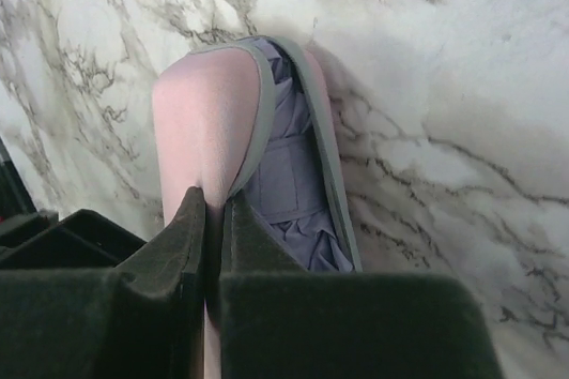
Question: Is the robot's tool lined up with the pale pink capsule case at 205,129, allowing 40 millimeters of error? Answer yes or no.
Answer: Yes.

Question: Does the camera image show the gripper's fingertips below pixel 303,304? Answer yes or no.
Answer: No.

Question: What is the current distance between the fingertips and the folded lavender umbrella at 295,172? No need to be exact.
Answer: The gap is 28 millimeters.

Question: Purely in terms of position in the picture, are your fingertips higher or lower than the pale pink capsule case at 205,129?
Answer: The fingertips are lower in the picture.

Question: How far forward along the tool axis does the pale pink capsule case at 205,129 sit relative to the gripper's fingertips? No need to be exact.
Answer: Around 6 millimeters forward.

